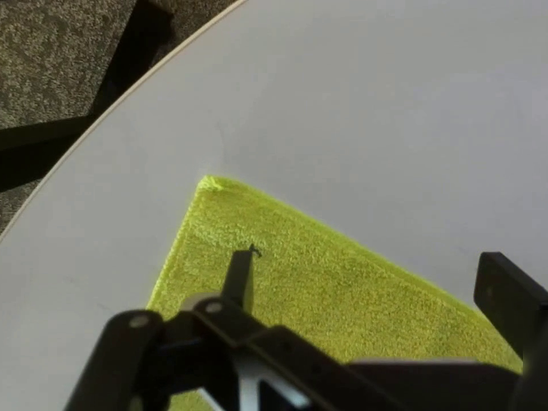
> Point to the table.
(406, 115)
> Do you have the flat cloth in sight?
Yes.
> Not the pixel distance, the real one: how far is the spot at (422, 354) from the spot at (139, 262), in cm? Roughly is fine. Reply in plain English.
Best guess: 19 cm.
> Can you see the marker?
No.
